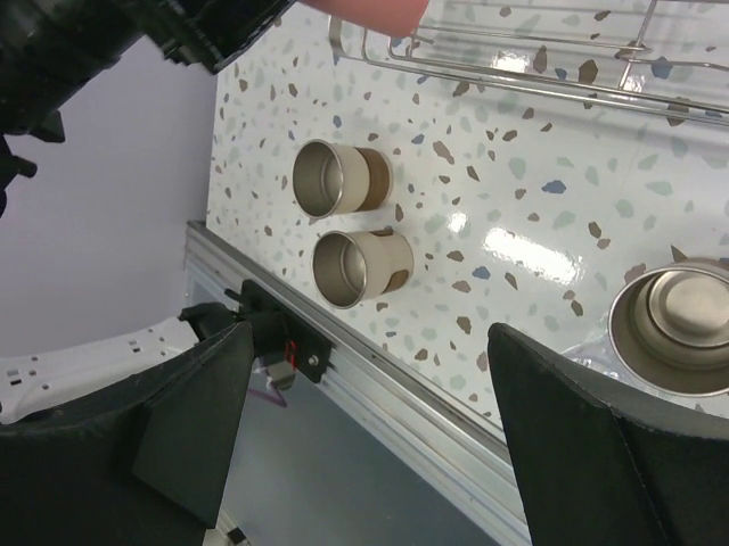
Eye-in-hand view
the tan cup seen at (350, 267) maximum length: 104 millimeters
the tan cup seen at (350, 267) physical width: 66 millimeters
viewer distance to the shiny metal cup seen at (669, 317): 329 millimeters
